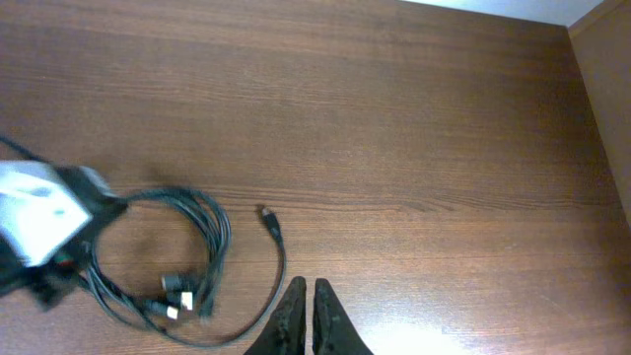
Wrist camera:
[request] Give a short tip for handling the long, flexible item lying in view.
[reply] Coil it loosely, avoiding sharp bends.
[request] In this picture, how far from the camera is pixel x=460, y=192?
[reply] 53.7 centimetres
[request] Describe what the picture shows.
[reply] A dark cable lies partly coiled on a brown wooden surface, with a blurry black and pale object at the left edge and dark gripper tips at the bottom.
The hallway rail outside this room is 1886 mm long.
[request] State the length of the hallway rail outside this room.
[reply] 1886 mm
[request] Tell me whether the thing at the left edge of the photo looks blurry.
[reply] Yes, it does.
